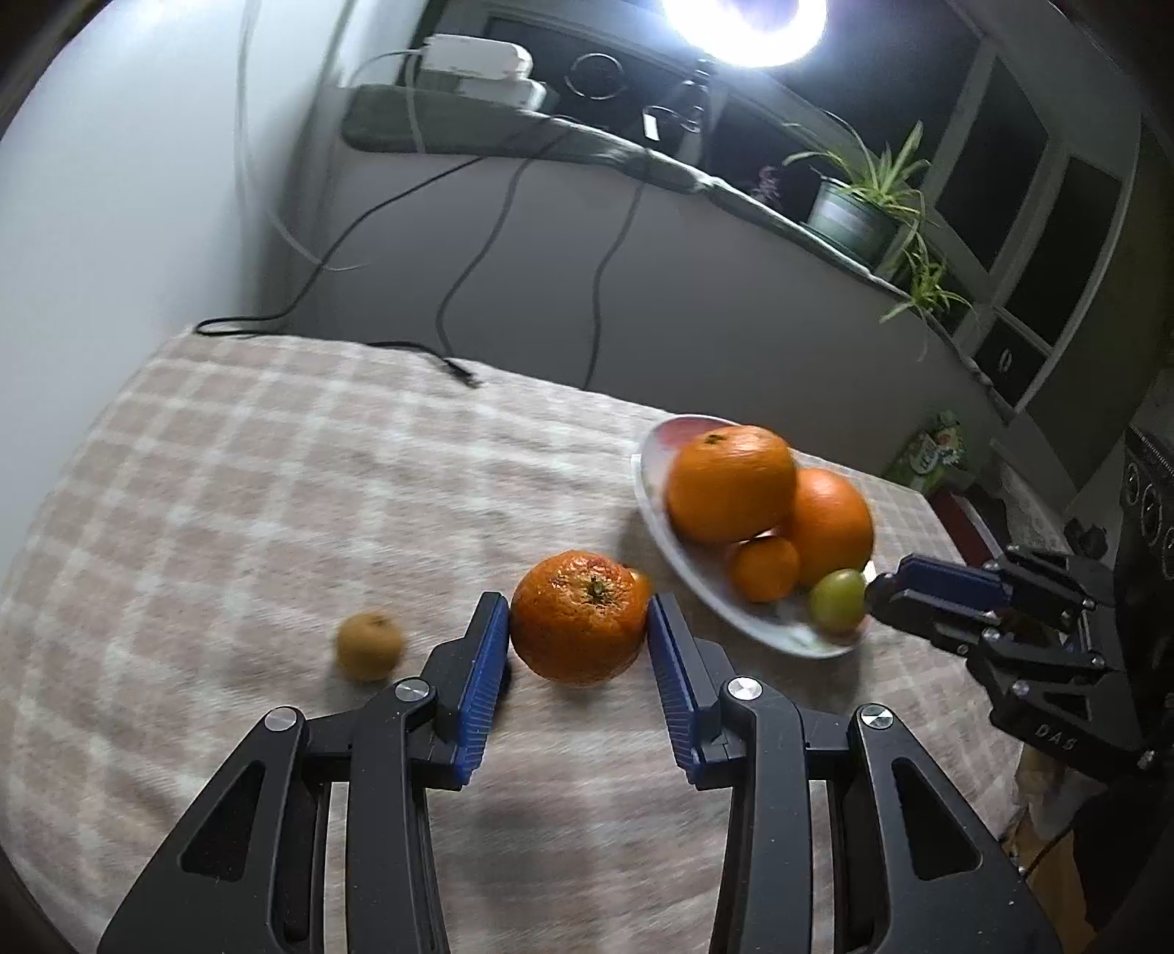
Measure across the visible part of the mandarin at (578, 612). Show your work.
Real size ≈ 3.7 cm
Opposite edges: (567, 684), (588, 552)
Apparent size = √((588 - 567)² + (684 - 552)²) = 134 px
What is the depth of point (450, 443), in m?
0.245
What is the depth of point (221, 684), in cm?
11.2
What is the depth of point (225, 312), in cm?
31.9
